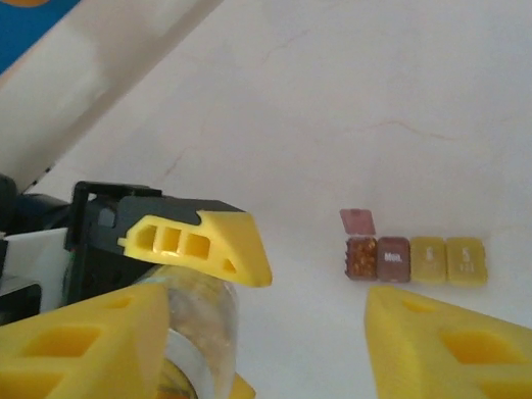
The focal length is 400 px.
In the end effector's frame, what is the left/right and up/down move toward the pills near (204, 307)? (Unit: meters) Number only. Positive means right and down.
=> (-0.023, 0.042)
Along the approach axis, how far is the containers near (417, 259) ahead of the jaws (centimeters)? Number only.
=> 20.4
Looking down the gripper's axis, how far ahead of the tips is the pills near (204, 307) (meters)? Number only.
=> 0.038
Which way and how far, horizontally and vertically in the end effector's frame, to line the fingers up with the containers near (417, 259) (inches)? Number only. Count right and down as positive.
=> (5.2, 6.4)
